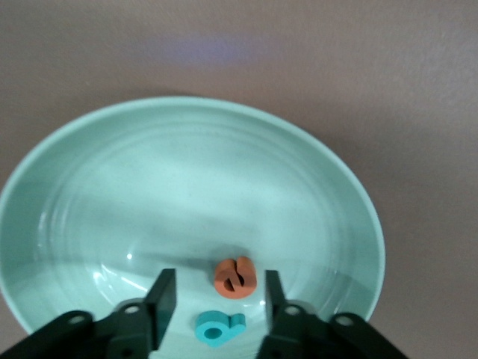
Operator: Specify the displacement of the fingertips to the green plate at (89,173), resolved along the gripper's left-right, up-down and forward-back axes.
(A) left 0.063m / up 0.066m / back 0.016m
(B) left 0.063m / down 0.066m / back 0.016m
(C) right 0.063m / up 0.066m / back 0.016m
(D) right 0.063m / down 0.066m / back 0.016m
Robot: (A)
